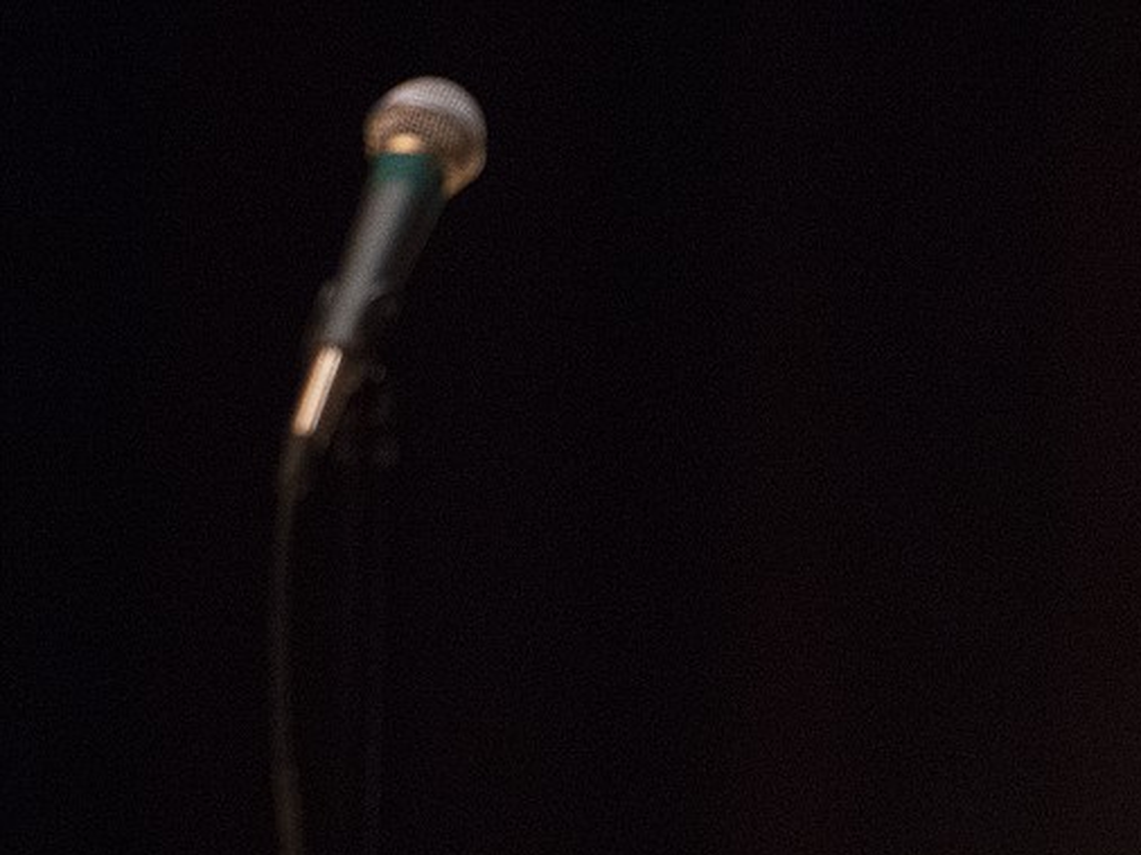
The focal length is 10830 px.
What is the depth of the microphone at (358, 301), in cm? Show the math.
Edge pixels: (415, 78), (319, 453)
True size across the view ≈ 18.7 cm
Apparent size = √((415 − 319)² + (453 − 78)²) = 387 px
Depth = focal length × true size / apparent size = 10830 × 18.7 / 387 = 523.3 cm
